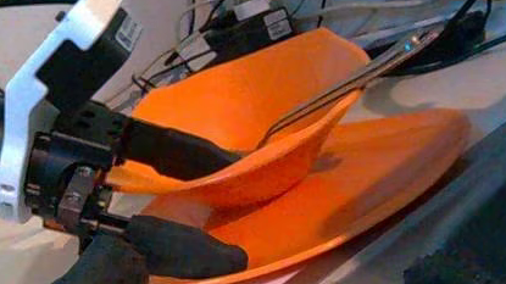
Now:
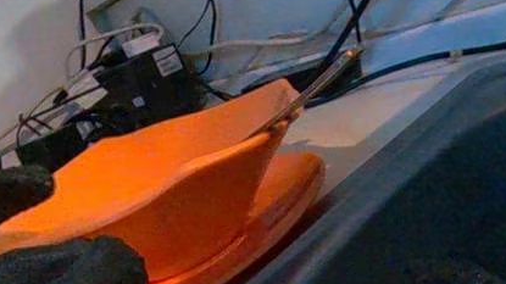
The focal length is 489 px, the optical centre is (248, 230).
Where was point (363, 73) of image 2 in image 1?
[488, 38]
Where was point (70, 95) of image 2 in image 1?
[181, 58]
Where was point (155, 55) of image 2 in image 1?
[266, 18]
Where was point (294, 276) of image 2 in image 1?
[441, 222]
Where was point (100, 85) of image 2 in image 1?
[211, 49]
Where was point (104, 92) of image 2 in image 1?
[213, 55]
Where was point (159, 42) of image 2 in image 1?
[269, 5]
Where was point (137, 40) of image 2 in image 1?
[247, 4]
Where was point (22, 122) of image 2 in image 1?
[133, 81]
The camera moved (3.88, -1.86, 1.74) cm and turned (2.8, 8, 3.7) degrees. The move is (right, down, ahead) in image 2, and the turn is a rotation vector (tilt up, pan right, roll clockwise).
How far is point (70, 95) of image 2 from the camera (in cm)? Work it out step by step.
In image 1: (181, 58)
Lens distortion: small
Corrected for the turn = (181, 58) rotated by (-2.8, -8, -3.7) degrees = (101, 87)
Parallax in x = 101 - 70 = 31 px
Pixels from centre = 101 - 248 = -147 px
Depth = (focal length · move right - pixels from centre · move ahead) / parallax = (489 · 3.88 - (-147) · 1.74) / 31 = (1897.32 - (-255.78)) / 31 = 2153.1 / 31 = 69.5 cm
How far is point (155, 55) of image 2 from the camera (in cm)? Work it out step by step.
In image 1: (266, 18)
Lens distortion: small
Corrected for the turn = (266, 18) rotated by (-2.8, -8, -3.7) degrees = (185, 46)
Parallax in x = 185 - 155 = 30 px
Pixels from centre = 185 - 248 = -63 px
Depth = (focal length · move right - pixels from centre · move ahead) / parallax = (489 · 3.88 - (-63) · 1.74) / 30 = (1897.32 - (-109.62)) / 30 = 2006.94 / 30 = 66.9 cm
